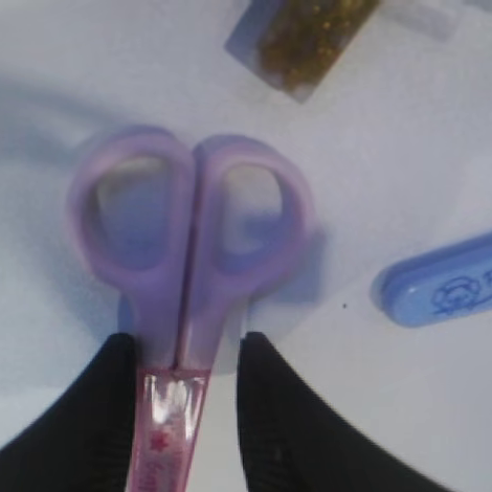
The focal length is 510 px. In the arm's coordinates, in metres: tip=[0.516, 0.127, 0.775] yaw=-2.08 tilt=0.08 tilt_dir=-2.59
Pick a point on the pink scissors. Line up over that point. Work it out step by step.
Pink scissors: pixel (183, 283)
Spot straight below the gripper: (187, 368)
Gap right in the image ~ -0.001 m
Gap up in the image ~ 0.022 m
Image right, in the arm's axes = (cos(yaw), sin(yaw)) = (cos(-2.08), sin(-2.08)) = (-0.487, -0.873)
Image up, in the arm's axes = (-sin(yaw), cos(yaw)) = (0.873, -0.487)
Move = gap right * image right + gap up * image up = -0.001 * (-0.487, -0.873) + 0.022 * (0.873, -0.487) = (0.020, -0.010) m
Goal = tip + move = (0.516, 0.127) + (0.020, -0.010) = (0.536, 0.117) m
Distance to move = sqrt(0.020**2 + (-0.010)**2) = 0.022 m
Lined up before moving (within 0.02 m)? 0.022 >= 0.02, so no
